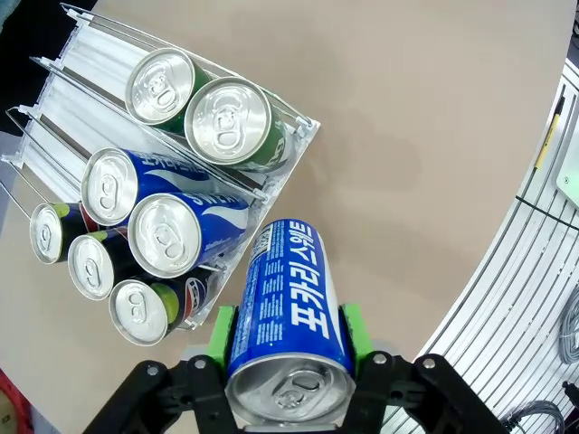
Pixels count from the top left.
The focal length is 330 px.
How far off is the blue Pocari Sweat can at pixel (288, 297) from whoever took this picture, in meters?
Approx. 0.129 m

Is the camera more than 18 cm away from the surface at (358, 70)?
Yes

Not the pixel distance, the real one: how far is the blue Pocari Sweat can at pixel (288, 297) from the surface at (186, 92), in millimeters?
Approx. 137 mm

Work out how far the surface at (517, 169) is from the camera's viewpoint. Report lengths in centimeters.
Approx. 28.9 cm

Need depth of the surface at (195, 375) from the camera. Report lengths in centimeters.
Approx. 9.5 cm

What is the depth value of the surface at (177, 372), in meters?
Approx. 0.101 m

